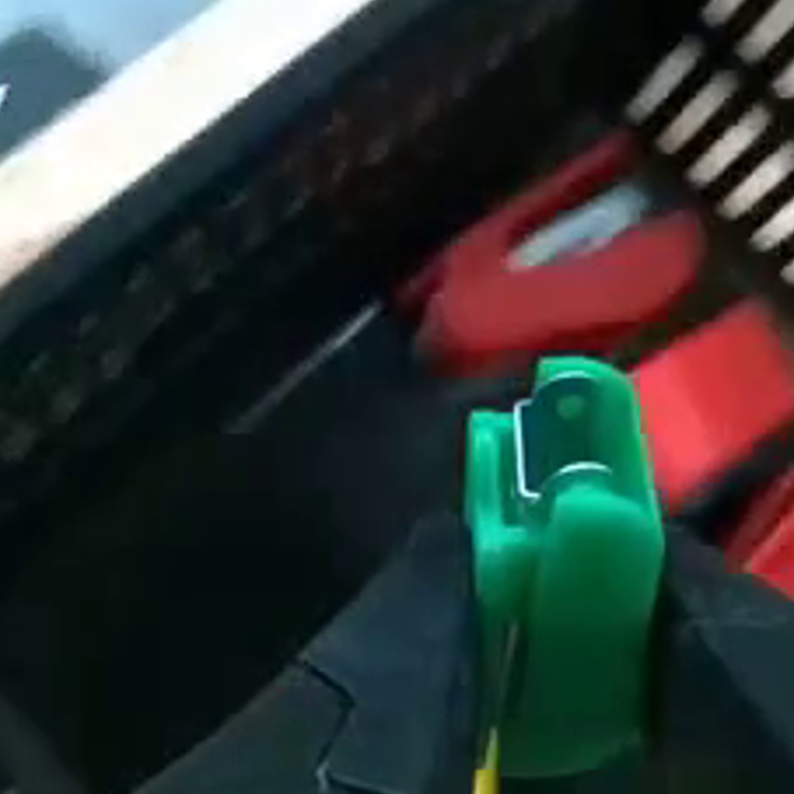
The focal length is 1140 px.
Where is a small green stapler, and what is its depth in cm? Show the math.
Pixel: (557, 540)
Edge pixels: (474, 573), (663, 560)
Apparent span = sqrt((663 - 474)^2 + (573 - 560)^2) = 189 px
Physical span: about 1.5 cm
Distance from the camera = focal length * physical span / apparent span = 1140 * 1.5 / 189 = 9.0 cm
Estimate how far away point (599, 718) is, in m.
0.095
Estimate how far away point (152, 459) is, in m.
0.152
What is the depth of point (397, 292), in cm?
16.1
